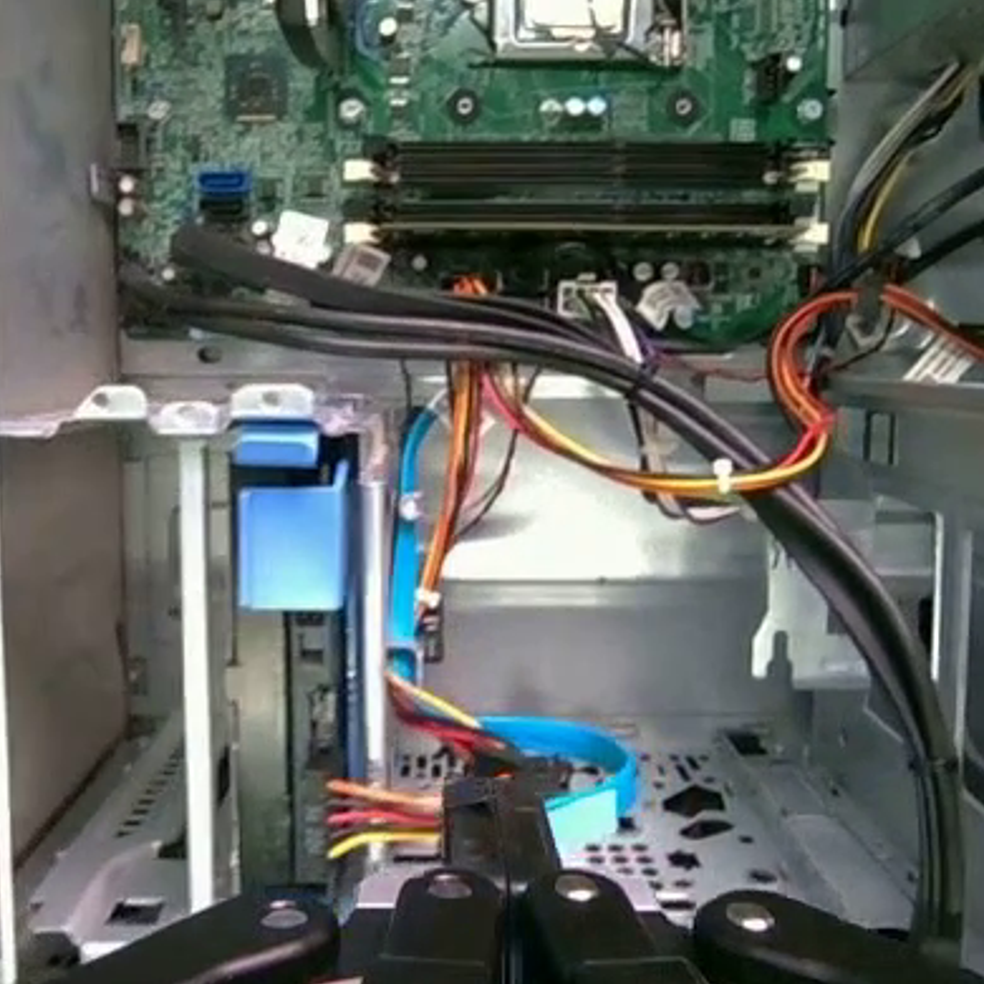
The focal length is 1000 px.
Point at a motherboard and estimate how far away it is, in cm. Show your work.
Pixel: (437, 46)
Opposite edges: (117, 78), (826, 78)
Span in the image = 826 - 117 = 709 px
Physical span ≈ 24.3 cm
Depth = focal length · physical span / span in the image = 1000 · 24.3 / 709 = 34.3 cm
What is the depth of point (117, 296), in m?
0.349
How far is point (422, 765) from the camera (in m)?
0.354
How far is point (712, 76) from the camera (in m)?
0.340
